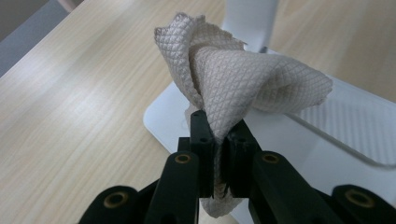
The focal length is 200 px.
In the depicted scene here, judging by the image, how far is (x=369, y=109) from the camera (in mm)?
127

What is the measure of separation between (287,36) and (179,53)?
153mm

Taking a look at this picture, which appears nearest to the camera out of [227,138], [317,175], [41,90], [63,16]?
[227,138]

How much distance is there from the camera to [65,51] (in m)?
0.30

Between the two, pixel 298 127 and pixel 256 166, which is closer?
pixel 256 166

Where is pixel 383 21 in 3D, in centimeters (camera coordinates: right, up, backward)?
(16.5, 8.1, -18.0)

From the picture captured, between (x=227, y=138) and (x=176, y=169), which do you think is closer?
(x=176, y=169)

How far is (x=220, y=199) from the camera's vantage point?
88 mm

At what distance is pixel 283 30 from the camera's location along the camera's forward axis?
20.5cm

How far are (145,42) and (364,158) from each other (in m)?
0.24

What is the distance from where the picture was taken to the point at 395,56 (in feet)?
0.53

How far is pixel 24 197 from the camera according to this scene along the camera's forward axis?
19.3 cm

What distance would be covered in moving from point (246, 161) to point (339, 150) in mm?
90

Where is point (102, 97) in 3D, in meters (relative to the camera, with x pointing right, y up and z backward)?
(-0.108, 0.017, -0.229)

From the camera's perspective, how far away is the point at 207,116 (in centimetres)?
8.9

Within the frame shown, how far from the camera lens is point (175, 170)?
0.06 metres

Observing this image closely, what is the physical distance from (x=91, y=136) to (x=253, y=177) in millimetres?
187
